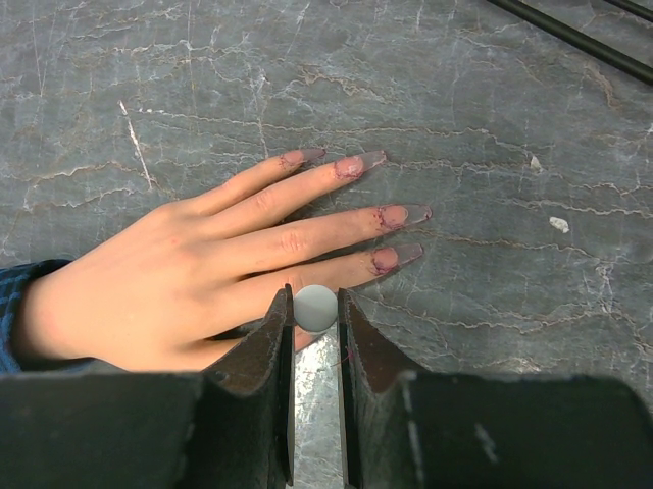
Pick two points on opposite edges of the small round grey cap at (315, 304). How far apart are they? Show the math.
Real size ≈ 1.6 cm
Edges: (315, 285), (315, 332)
Size in pixels = 332 − 285 = 47 px
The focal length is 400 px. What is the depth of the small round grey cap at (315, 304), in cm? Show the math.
Depth = focal length × real size ÷ size in pixels = 400 × 1.6 ÷ 47 = 13.6 cm
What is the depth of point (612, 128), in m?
0.157
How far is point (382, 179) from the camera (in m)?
0.187
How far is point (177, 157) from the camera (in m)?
0.231
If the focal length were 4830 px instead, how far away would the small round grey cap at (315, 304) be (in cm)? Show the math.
Depth = focal length × real size ÷ size in pixels = 4830 × 1.6 ÷ 47 = 164.4 cm
